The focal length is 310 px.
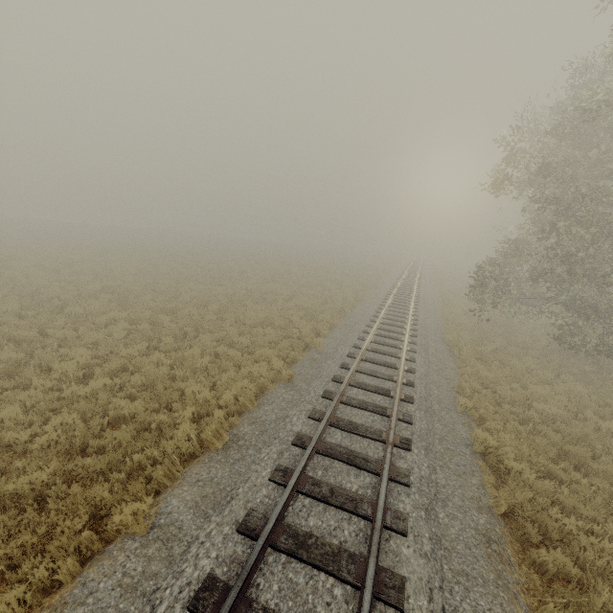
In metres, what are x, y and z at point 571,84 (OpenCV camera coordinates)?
(13.03, -10.91, 15.08)

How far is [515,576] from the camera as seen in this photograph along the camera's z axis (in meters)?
4.96

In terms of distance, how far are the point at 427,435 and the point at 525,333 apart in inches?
626

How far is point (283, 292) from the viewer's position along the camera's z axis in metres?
22.0

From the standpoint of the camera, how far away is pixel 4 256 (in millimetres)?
21281

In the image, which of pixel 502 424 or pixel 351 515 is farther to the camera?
pixel 502 424

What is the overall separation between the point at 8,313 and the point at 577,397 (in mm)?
22032

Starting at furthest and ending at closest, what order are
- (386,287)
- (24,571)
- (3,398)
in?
(386,287) → (3,398) → (24,571)

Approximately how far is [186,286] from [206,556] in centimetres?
1765

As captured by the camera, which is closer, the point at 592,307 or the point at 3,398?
the point at 3,398

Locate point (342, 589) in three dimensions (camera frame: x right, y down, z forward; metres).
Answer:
(0.48, 3.81, 4.13)

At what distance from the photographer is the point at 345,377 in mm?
9836

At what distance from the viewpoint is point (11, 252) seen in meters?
24.2

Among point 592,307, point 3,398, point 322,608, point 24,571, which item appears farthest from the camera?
point 592,307

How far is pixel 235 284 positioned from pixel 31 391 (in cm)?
1487

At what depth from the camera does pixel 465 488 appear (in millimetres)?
6285

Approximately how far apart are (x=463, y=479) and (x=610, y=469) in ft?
13.5

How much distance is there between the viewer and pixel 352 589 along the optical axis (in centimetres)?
414

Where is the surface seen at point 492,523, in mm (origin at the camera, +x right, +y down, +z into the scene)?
(3428, 3993, 5641)

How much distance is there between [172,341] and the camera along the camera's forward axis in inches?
458

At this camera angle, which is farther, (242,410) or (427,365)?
(427,365)

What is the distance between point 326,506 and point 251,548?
1.42 m

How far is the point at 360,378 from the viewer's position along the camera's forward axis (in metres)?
10.0
